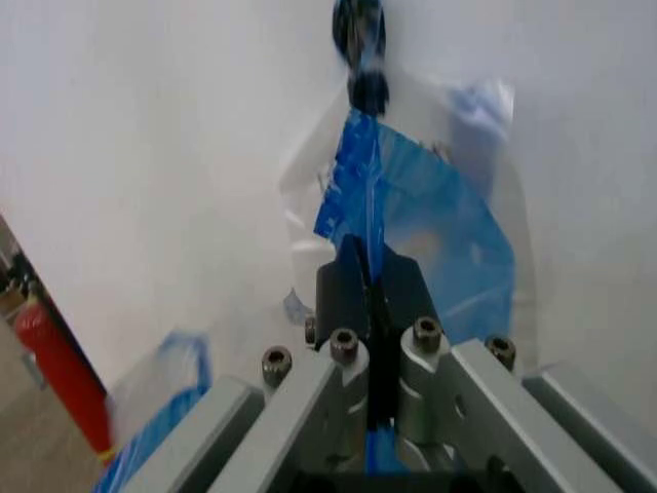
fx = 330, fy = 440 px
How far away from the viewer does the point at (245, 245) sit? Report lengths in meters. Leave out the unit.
0.500
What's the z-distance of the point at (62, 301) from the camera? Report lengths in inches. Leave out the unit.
29.1
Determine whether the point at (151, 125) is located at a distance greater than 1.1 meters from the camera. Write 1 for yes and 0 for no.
0
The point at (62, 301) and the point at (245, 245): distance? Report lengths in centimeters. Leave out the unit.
53.4
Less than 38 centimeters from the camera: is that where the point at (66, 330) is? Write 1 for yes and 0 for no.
0
